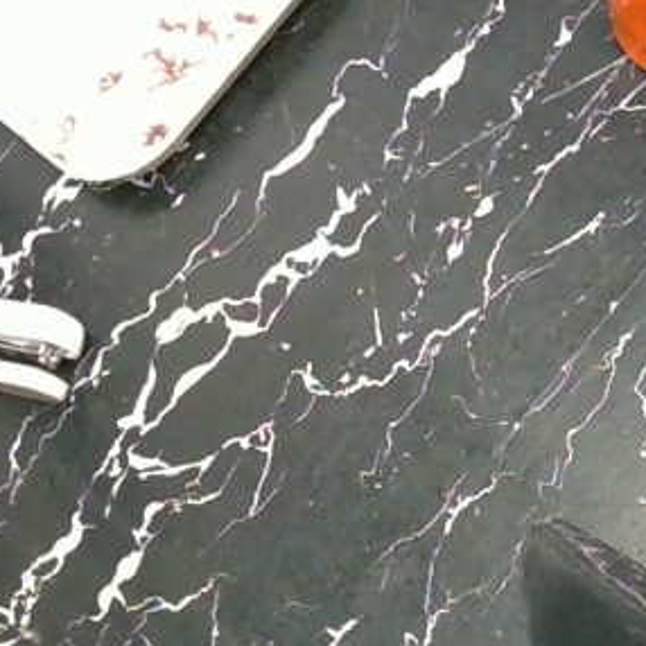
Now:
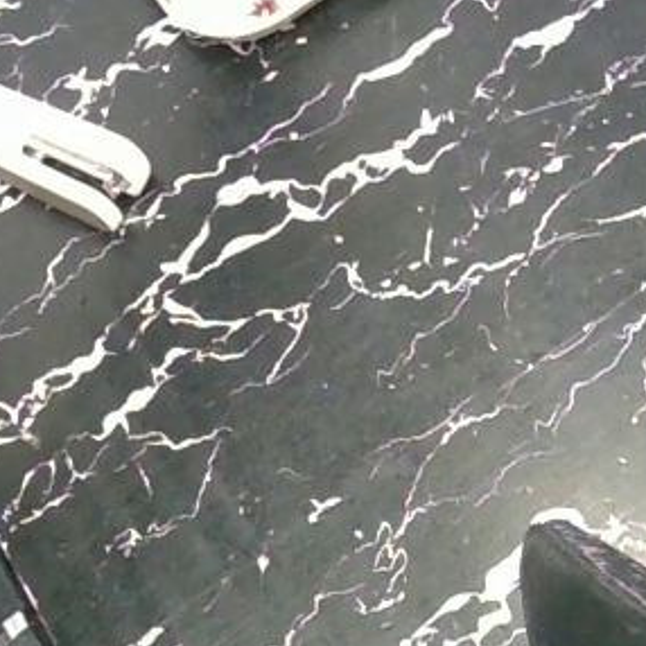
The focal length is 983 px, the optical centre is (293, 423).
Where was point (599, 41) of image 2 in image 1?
[496, 68]
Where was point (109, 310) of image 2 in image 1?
[78, 482]
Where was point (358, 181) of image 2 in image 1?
[290, 281]
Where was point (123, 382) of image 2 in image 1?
[108, 554]
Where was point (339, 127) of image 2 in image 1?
[258, 231]
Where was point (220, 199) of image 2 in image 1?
[159, 339]
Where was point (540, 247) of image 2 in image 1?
[493, 296]
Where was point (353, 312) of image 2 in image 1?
[319, 418]
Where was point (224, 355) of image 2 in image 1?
[201, 498]
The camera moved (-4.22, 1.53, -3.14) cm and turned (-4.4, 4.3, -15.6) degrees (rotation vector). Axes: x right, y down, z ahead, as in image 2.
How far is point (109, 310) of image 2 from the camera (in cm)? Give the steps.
In image 1: (78, 482)
Lens distortion: small
With the camera's turn undone = (78, 482) rotated by (4.4, -4.3, 15.6) degrees = (2, 336)
Shift in x = 2 − 109 = -107 px
Pixels from centre = 2 − 293 = -291 px
Depth = (focal length × move right − pixels from centre × move ahead) / shift = (983 × (-4.22) − (-291) × (-3.14)) / (-107) = (-4148.26 − 913.74) / (-107) = -5062 / (-107) = 47.3 cm
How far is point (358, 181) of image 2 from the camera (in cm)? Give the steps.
In image 1: (290, 281)
Lens distortion: small
With the camera's turn undone = (290, 281) rotated by (4.4, -4.3, 15.6) degrees = (266, 198)
Shift in x = 266 − 358 = -92 px
Pixels from centre = 266 − 293 = -27 px
Depth = (focal length × move right − pixels from centre × move ahead) / shift = (983 × (-4.22) − (-27) × (-3.14)) / (-92) = (-4148.26 − 84.78) / (-92) = -4233.04 / (-92) = 46.0 cm
